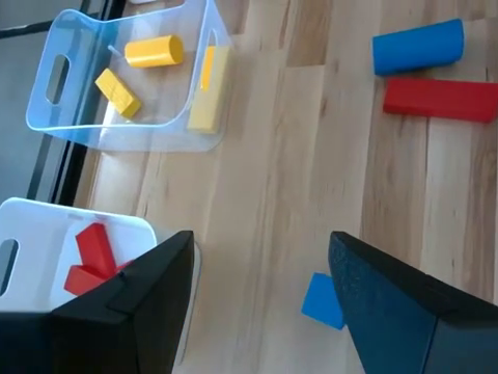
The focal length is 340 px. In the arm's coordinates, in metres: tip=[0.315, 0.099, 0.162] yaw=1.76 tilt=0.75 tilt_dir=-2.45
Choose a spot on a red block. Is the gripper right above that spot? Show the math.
Red block: at (429, 98)
Going straight down, the gripper lands at: (343, 273)
Gap right in the picture ≈ 0.077 m
Gap up in the picture ≈ 0.128 m
Picture right, in the arm's axes = (cos(yaw), sin(yaw)) = (cos(1.76), sin(1.76)) = (-0.188, 0.982)
Picture up, in the arm's axes = (-sin(yaw), cos(yaw)) = (-0.982, -0.188)
Move = gap right × picture right + gap up × picture up = 0.077 × (-0.188, 0.982) + 0.128 × (-0.982, -0.188) = (-0.140, 0.052) m
New position = tip + move = (0.315, 0.099) + (-0.140, 0.052) = (0.175, 0.151) m
Length of the move = √((-0.140)² + 0.052²) = 0.149 m
Lined up (within 0.02 m)? 0.149 ≥ 0.02, so no
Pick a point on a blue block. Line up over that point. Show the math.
Blue block: at (429, 46)
Going straight down, the gripper lands at: (343, 273)
Gap right in the picture ≈ 0.082 m
Gap up in the picture ≈ 0.164 m
Picture right, in the arm's axes = (cos(yaw), sin(yaw)) = (cos(1.76), sin(1.76)) = (-0.188, 0.982)
Picture up, in the arm's axes = (-sin(yaw), cos(yaw)) = (-0.982, -0.188)
Move = gap right × picture right + gap up × picture up = 0.082 × (-0.188, 0.982) + 0.164 × (-0.982, -0.188) = (-0.176, 0.050) m
New position = tip + move = (0.315, 0.099) + (-0.176, 0.050) = (0.139, 0.149) m
Length of the move = √((-0.176)² + 0.050²) = 0.183 m
Lined up already (within 0.02 m)? 0.183 ≥ 0.02, so no
